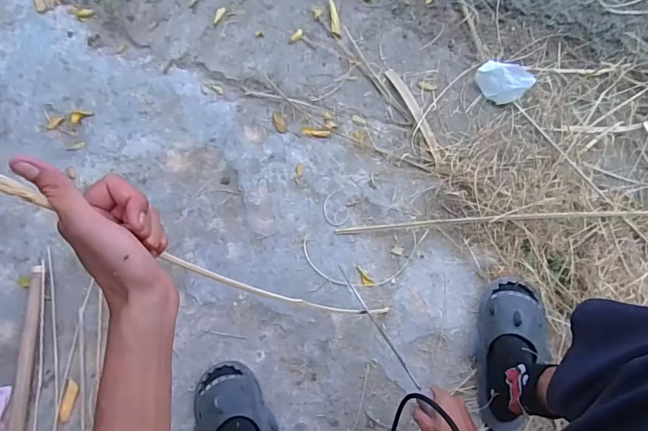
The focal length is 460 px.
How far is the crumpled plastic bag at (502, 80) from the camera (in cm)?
104.0
